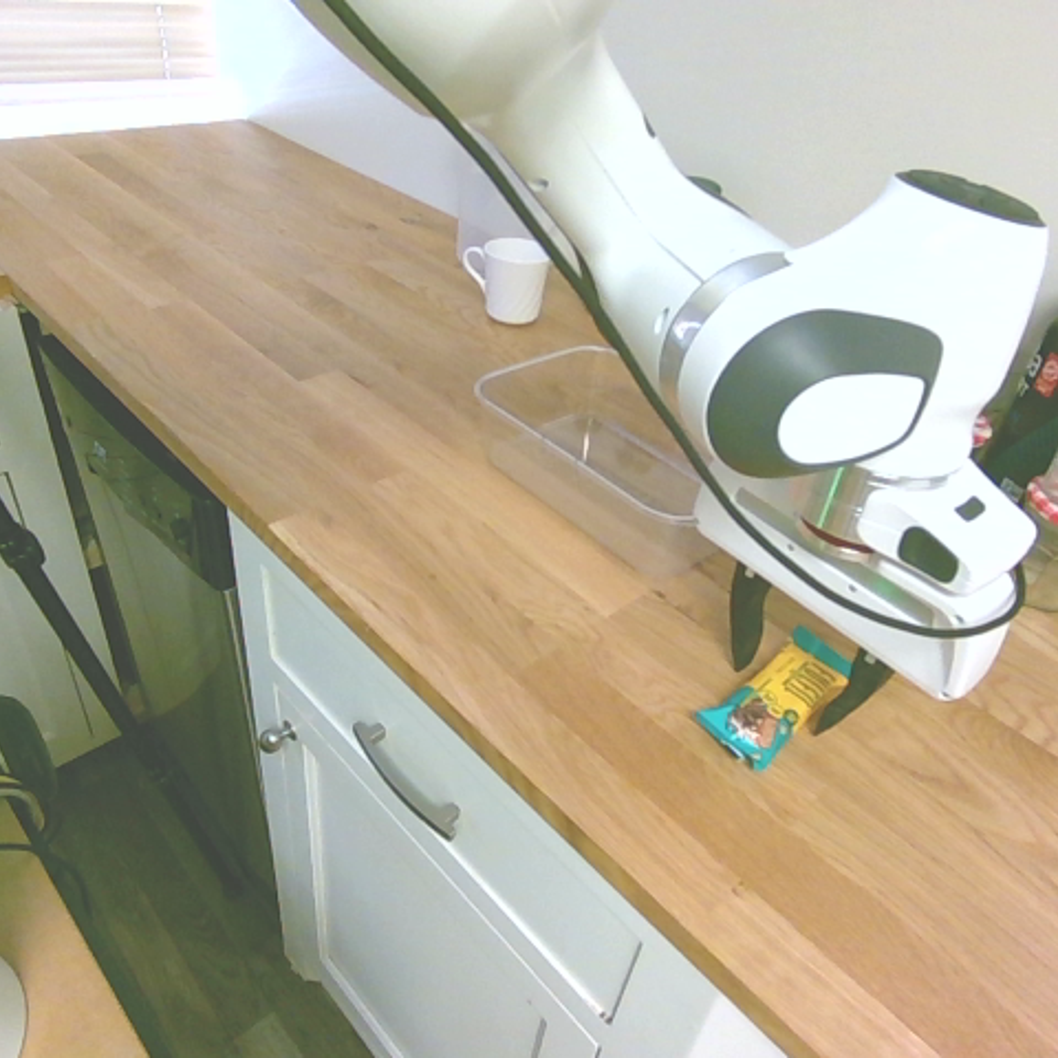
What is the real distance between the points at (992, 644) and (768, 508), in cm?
14.3
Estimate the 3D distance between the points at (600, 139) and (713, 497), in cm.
24.9
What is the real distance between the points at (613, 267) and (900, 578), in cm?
22.1
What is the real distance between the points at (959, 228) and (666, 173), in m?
0.135
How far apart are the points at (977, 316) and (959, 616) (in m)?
0.152
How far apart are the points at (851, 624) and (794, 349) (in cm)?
21.8
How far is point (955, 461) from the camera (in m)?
0.429
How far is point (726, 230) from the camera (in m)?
0.409
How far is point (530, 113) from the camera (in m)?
0.353
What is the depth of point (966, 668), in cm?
44.9
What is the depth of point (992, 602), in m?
0.439
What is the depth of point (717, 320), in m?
0.370
